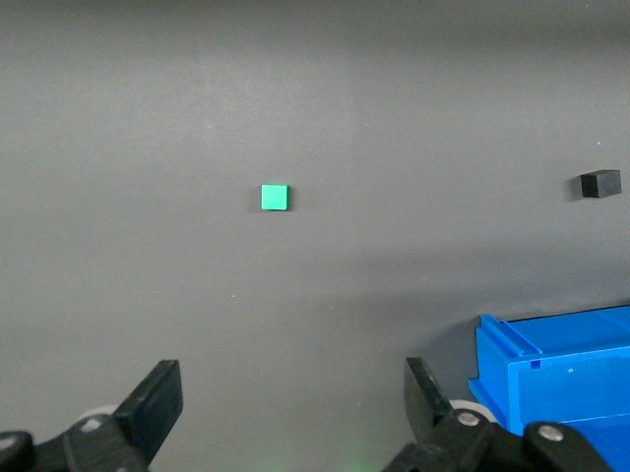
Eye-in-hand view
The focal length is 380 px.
**Question:** In a horizontally mirrored copy of this shot, the black cube at (x=600, y=184) sits on which side of the green cube at (x=274, y=199), right or left?
**Answer:** Left

**Question:** Project the centers of the green cube at (x=274, y=199) and the black cube at (x=600, y=184) onto the image's horizontal axis. Which end of the resulting interval, left or right, comes from the black cube at (x=600, y=184)?
**Answer:** Right

